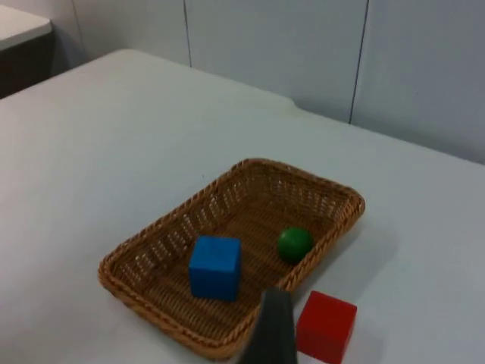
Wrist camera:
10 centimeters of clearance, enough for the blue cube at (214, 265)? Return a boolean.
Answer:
true
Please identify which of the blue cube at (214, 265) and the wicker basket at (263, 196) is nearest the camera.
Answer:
blue cube
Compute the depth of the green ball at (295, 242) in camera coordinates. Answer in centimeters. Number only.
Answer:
54.2
